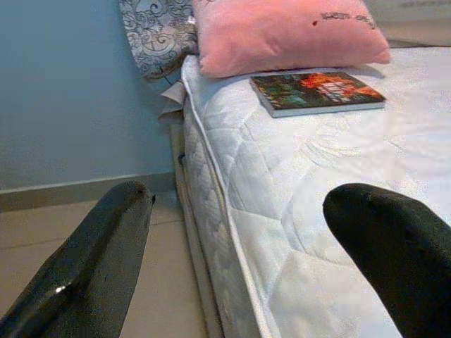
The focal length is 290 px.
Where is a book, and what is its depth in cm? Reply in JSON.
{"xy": [316, 91], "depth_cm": 50.4}
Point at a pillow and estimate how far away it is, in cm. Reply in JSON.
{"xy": [282, 32], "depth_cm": 54.6}
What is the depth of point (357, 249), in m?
0.09
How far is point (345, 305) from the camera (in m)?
0.22
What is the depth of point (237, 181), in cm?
38.7
